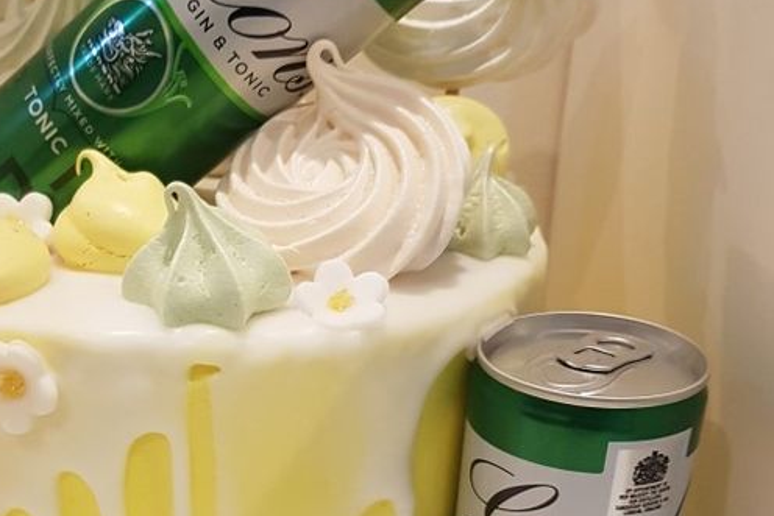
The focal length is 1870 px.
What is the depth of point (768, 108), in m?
0.435
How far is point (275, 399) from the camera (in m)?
0.406
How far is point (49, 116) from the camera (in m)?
0.442
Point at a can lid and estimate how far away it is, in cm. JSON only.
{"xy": [593, 359], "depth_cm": 41.1}
